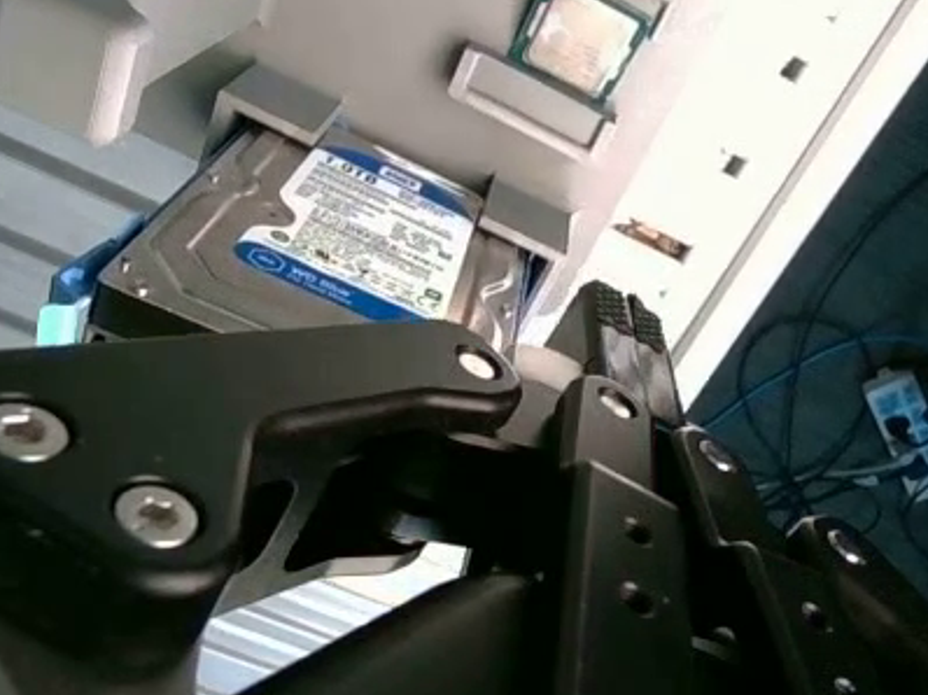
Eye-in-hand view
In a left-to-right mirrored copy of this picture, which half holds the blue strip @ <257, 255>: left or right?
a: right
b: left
a
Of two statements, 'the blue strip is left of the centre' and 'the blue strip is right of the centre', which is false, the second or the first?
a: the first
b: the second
b
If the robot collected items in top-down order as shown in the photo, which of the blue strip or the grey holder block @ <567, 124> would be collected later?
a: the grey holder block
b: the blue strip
b
